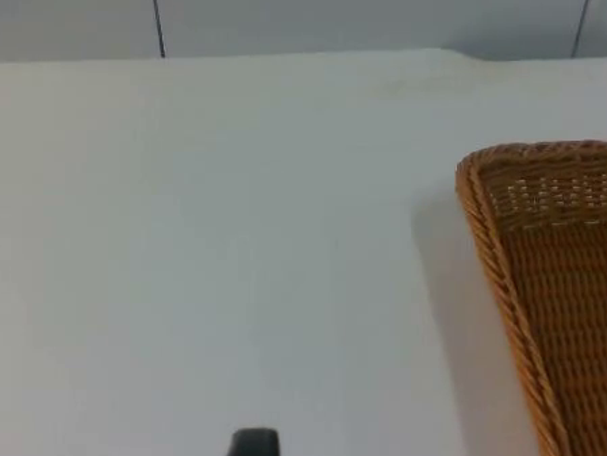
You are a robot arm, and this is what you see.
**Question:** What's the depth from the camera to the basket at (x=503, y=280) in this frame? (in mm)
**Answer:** About 514 millimeters.

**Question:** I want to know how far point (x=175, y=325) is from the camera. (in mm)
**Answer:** About 567 millimeters.

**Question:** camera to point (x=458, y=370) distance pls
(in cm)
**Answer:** About 53.9 centimeters.

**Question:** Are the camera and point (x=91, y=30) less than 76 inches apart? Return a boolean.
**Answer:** True

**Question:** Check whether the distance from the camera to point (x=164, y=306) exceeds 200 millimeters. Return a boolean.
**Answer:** True

